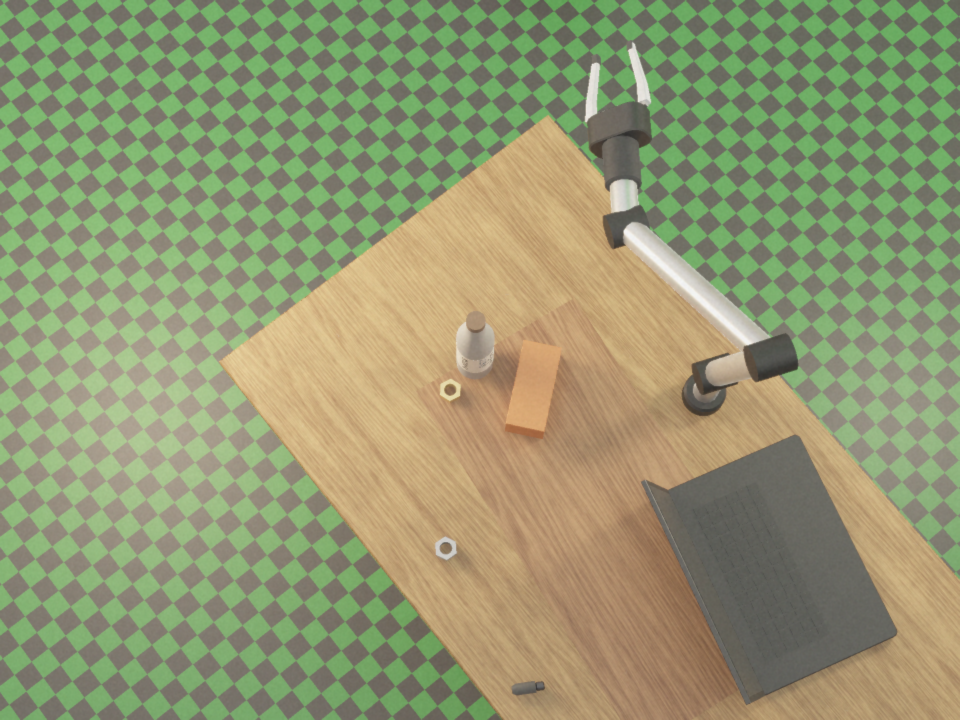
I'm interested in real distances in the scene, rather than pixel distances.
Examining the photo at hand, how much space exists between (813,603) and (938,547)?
83.7cm

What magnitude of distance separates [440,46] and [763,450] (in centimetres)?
138.1

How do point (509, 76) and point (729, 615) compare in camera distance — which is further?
point (509, 76)

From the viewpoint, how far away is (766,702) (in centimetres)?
256.3

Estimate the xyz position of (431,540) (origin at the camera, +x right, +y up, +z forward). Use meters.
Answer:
(-0.077, -0.287, 2.627)

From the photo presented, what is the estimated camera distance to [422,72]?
11.811ft

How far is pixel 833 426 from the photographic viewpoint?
3.393 meters

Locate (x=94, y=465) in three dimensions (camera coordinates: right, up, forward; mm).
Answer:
(-784, -215, 3357)

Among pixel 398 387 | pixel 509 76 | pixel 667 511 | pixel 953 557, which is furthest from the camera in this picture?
pixel 509 76

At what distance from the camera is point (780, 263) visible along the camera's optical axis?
137.33 inches

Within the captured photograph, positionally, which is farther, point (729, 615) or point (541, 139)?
point (541, 139)

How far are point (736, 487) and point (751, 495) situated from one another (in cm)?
2.7

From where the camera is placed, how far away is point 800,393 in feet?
11.193

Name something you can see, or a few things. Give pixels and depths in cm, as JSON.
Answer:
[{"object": "box", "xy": [533, 389], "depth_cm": 264.0}]

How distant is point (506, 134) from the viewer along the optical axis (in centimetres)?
356.2

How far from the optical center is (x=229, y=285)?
3.464 metres

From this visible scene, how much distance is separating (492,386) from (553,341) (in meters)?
0.127

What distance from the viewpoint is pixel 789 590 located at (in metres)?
2.597
